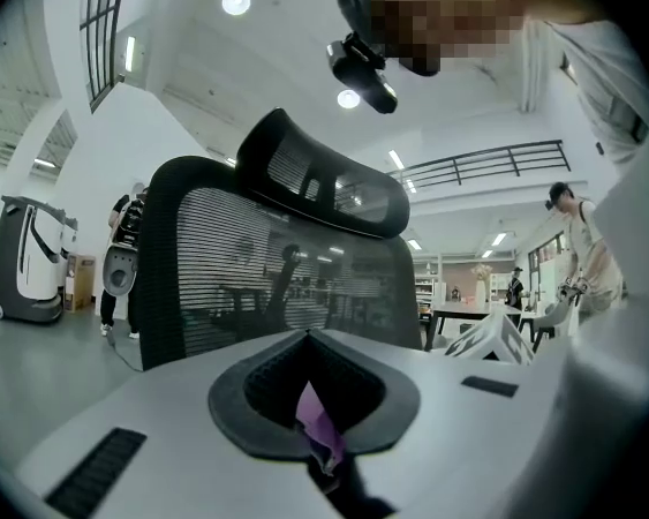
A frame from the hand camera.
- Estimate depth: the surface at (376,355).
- I'd say 7.7 centimeters.
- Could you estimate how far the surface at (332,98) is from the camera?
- Roughly 331.8 centimeters from the viewpoint.
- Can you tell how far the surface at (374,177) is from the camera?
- About 33.5 centimeters.
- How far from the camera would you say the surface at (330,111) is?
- 367.0 centimeters.
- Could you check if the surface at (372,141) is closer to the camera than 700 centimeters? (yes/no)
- Yes.
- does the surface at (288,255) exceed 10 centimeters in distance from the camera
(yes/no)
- Yes.
